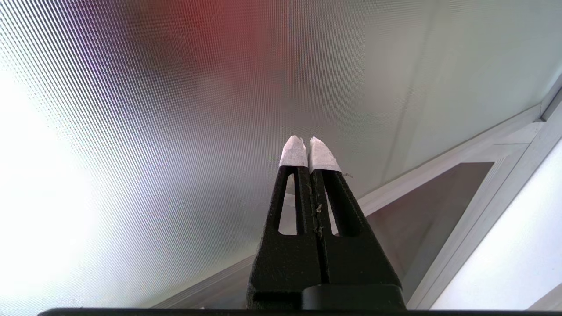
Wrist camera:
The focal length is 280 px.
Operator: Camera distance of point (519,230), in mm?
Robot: 466
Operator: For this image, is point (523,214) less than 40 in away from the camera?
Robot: Yes
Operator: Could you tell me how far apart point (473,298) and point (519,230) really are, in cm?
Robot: 21.1
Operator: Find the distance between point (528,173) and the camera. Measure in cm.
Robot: 43.4
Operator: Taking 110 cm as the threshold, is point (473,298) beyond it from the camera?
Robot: No
